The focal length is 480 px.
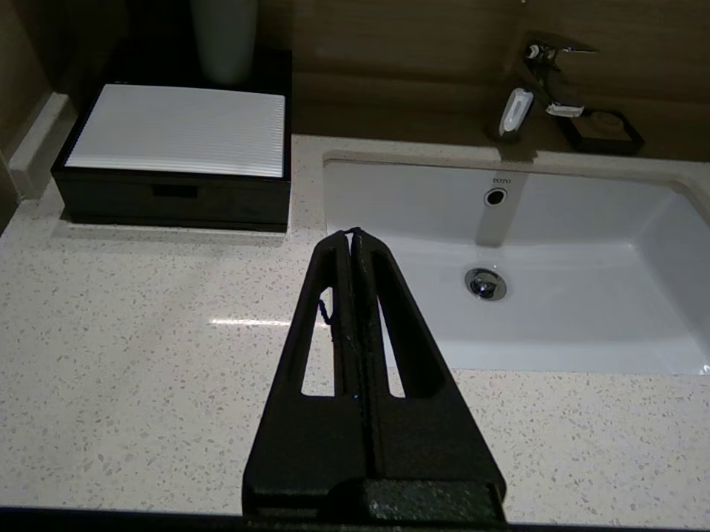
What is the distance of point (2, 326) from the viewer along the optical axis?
1.200ft

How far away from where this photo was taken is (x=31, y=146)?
1.476 ft

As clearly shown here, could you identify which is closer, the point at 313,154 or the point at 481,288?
the point at 313,154

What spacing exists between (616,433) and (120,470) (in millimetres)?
373

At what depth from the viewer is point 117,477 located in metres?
0.309

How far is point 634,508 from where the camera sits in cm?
35.8

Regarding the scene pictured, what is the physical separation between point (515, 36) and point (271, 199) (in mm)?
389

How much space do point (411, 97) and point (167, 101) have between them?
32.1cm

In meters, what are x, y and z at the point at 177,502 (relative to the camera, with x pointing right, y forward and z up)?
(-0.118, 0.306, -0.157)

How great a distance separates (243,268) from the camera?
44.4 cm

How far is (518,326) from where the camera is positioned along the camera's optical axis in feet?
2.078

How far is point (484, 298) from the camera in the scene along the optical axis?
657 millimetres

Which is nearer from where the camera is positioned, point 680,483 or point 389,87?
point 680,483

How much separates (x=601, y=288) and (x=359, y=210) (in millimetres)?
351

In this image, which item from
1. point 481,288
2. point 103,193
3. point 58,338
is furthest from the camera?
point 481,288

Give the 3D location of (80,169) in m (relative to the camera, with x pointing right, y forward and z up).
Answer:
(-0.241, 0.403, 0.085)

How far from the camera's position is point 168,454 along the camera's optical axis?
32.4 centimetres

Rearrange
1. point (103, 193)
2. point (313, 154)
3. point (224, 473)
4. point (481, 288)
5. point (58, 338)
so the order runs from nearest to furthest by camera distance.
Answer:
1. point (224, 473)
2. point (58, 338)
3. point (103, 193)
4. point (313, 154)
5. point (481, 288)

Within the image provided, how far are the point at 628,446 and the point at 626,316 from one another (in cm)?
31.2

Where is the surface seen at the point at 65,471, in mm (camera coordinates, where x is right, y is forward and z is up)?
(-196, 305, -139)

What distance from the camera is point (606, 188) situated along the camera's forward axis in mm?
664

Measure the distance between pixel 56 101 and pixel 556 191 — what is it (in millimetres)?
620

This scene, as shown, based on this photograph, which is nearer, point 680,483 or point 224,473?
point 224,473
